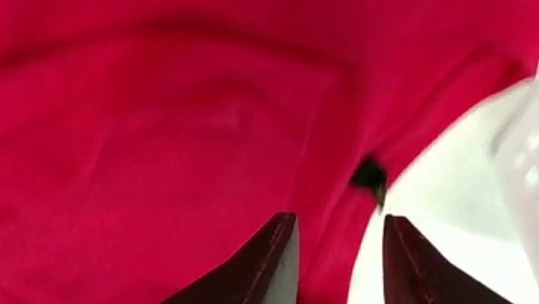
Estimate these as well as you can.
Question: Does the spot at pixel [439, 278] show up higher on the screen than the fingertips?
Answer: no

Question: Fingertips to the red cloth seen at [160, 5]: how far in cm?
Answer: 8.0 cm

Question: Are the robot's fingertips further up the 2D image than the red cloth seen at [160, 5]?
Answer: no

